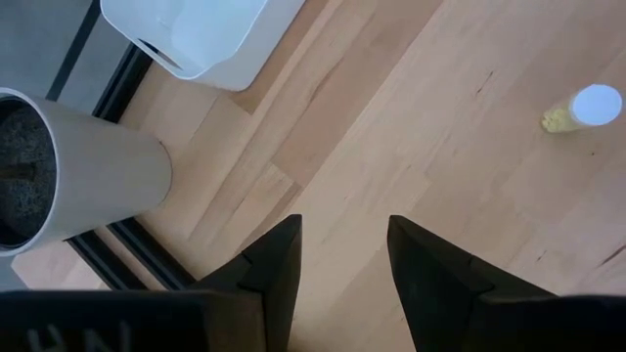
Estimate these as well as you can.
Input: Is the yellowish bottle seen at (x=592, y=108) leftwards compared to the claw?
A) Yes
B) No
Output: B
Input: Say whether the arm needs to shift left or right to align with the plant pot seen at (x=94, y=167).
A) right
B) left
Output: B
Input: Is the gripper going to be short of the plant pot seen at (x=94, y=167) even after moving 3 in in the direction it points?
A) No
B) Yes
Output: B
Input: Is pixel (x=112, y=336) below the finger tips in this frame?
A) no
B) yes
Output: B
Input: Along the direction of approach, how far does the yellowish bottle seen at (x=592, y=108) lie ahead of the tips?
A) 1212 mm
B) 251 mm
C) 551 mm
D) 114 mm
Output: D
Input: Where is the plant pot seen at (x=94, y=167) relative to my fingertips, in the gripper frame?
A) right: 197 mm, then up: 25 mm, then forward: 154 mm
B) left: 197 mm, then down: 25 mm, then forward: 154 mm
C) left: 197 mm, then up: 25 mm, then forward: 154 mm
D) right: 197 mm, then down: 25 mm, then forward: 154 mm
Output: B
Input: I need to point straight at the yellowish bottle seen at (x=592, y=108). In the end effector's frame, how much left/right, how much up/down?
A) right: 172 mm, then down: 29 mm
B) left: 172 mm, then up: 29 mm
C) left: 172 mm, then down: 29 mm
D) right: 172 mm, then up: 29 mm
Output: D
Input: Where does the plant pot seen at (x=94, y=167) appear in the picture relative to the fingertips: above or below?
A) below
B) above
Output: B
